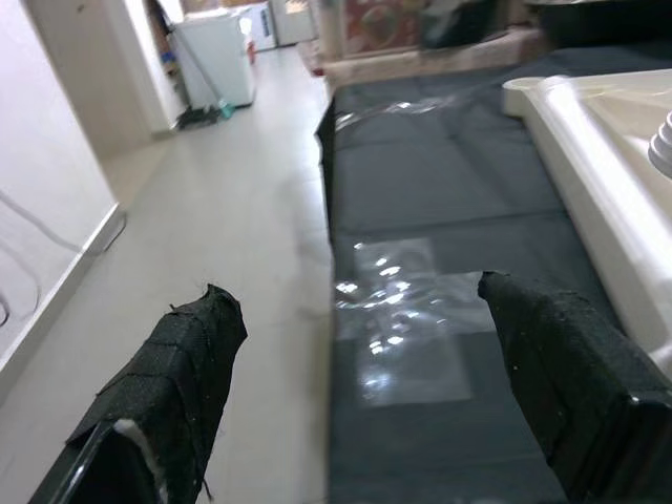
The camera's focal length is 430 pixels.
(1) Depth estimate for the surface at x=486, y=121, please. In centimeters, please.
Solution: 50.2 centimeters.
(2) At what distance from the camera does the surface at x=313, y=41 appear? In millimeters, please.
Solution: 1102 millimeters.
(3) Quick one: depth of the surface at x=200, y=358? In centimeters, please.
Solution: 7.8 centimeters.
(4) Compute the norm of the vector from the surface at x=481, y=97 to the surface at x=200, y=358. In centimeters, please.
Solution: 59.5 centimeters.
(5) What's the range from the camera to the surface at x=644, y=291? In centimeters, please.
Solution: 21.6 centimeters.
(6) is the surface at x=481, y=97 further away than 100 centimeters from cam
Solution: No.
